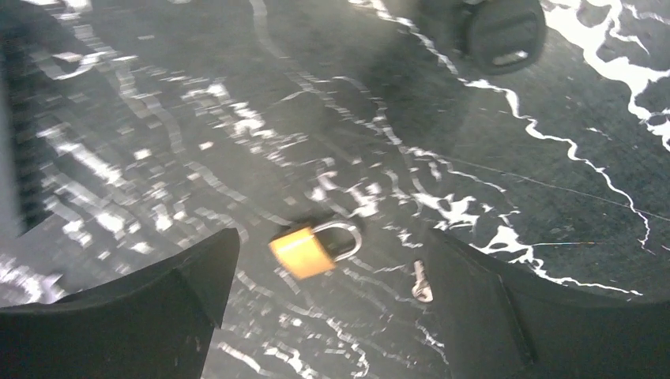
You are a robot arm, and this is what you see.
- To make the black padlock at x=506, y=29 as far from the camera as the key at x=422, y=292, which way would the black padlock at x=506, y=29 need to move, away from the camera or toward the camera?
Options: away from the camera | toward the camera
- away from the camera
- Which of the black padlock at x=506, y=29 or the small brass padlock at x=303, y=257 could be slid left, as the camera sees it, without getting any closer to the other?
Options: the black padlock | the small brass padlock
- the small brass padlock
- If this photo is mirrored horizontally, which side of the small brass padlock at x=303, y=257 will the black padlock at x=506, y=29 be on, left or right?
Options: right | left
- left
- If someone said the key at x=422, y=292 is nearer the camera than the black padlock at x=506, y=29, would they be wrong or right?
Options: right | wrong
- wrong
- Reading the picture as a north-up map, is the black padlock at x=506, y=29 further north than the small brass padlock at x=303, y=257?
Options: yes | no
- yes
